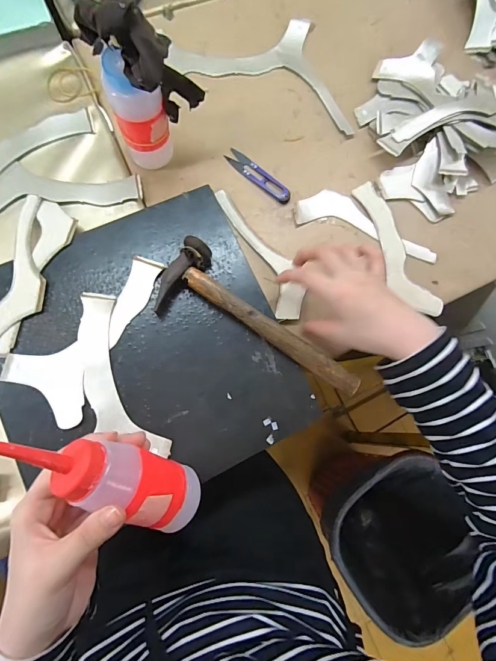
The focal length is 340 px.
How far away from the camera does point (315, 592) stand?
420mm

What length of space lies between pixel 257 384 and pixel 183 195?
0.235m

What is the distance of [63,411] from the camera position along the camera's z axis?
34.5cm

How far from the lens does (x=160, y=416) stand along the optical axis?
1.175 ft

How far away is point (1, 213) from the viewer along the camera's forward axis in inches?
15.51

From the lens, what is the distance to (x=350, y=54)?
18.89 inches

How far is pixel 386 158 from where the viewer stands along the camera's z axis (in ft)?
1.510

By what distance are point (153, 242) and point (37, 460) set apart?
25.7cm

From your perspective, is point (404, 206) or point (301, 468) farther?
point (301, 468)

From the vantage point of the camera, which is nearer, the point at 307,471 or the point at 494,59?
the point at 494,59

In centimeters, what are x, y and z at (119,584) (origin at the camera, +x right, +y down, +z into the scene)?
(-14.5, 28.6, 38.8)

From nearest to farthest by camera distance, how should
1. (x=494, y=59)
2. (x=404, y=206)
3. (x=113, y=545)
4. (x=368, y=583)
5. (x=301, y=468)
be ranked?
1. (x=113, y=545)
2. (x=404, y=206)
3. (x=494, y=59)
4. (x=368, y=583)
5. (x=301, y=468)

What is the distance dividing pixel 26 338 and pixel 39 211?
0.490 feet

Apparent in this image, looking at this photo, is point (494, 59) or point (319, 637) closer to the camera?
point (319, 637)

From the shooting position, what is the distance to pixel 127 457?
23.3 centimetres

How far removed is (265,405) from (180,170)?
1.015ft

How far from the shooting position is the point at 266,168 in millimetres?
444

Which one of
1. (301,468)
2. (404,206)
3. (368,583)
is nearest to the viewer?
(404,206)

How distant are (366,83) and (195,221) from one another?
319 mm

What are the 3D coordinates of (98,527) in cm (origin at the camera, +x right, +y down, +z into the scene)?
(-9.3, 12.2, 21.3)

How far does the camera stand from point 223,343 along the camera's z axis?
1.233 ft

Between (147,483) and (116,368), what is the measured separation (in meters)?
0.157

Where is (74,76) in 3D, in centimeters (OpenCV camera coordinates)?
(-21.8, -31.9, 43.1)
